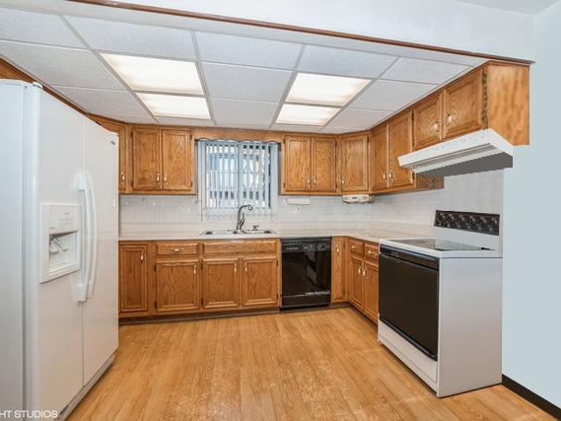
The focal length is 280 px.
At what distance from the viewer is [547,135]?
168 centimetres

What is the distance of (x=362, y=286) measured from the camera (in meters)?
3.05

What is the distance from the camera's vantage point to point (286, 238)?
10.8 feet

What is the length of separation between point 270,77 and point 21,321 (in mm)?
2082

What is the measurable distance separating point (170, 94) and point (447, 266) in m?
2.62

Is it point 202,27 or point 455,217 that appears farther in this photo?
point 455,217

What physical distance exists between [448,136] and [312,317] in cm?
231

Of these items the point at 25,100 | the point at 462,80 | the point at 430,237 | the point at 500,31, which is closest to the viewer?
the point at 25,100

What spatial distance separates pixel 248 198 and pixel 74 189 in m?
2.27

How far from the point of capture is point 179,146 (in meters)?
3.45

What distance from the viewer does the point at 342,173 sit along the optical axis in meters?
3.74

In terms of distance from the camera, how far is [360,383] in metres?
1.96

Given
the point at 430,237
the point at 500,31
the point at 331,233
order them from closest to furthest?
the point at 500,31
the point at 430,237
the point at 331,233

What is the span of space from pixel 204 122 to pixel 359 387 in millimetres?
3067

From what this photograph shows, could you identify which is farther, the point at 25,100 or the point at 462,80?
the point at 462,80

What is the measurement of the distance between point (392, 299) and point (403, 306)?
0.51 feet

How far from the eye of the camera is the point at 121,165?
3.31 metres

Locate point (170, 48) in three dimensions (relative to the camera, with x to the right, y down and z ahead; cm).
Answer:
(-70, -103, 180)

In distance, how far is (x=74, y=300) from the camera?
1711 mm

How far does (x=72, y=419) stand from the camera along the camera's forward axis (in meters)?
1.71

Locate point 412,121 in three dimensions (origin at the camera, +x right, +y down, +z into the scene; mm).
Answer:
(1330, -890, 2712)

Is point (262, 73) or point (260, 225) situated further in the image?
point (260, 225)

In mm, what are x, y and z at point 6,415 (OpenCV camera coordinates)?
(-1283, 963, 1366)
